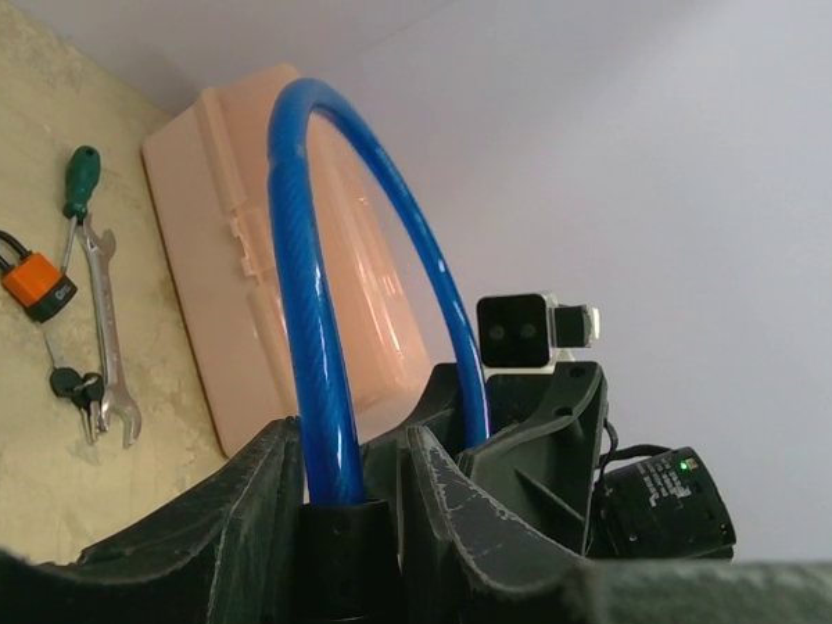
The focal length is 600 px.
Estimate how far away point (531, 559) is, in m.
0.07
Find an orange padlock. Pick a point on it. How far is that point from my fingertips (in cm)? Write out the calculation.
Where the fingertips would meet: pixel (351, 436), depth ≈ 14.8 cm
Orange padlock: pixel (42, 287), depth ≈ 44.6 cm
Ahead = object depth − fingertip depth = 44.6 − 14.8 = 29.8 cm
Right of the fingertips ≈ -25.0 cm
Down from the fingertips ≈ -6.2 cm
Distance = √(ahead² + right² + down²) = √(29.8² + (-25.0)² + (-6.2)²) = 39.4 cm
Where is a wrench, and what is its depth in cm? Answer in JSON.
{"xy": [99, 246], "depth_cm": 55.7}
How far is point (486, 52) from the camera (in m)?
0.81
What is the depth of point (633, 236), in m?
0.73
